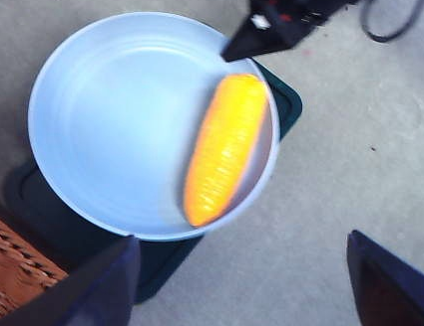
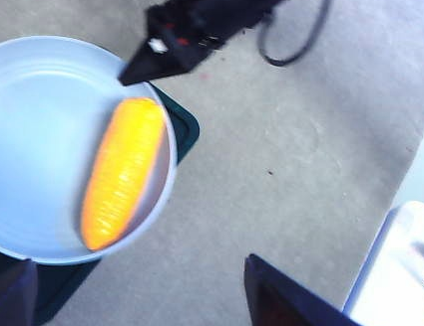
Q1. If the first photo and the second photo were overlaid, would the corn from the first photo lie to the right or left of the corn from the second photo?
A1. right

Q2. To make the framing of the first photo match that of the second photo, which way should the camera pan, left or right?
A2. right

